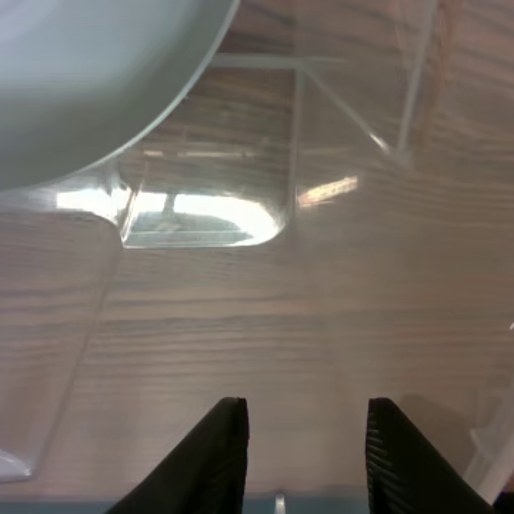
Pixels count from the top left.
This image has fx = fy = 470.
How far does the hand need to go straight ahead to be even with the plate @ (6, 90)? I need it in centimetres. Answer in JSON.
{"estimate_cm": 8.0}
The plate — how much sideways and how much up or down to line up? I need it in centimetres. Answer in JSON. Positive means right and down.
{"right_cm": -9.2, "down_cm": -5.8}
